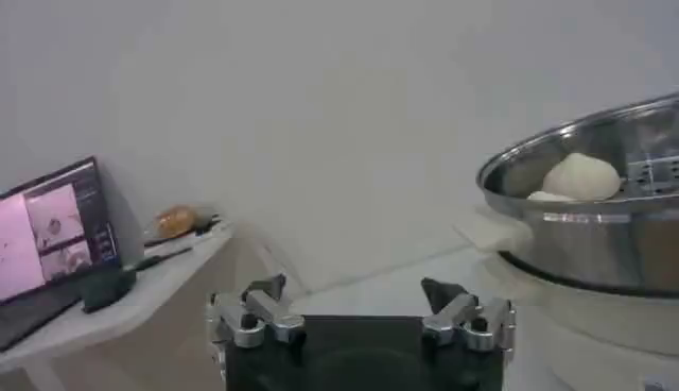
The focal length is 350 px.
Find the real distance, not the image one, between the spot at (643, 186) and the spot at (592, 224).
21.5 cm

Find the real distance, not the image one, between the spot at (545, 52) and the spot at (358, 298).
56.3 cm

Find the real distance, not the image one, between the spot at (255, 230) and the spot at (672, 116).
69.9 cm

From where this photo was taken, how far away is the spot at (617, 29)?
57.1 cm

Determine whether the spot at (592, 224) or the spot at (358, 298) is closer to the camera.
The spot at (592, 224)

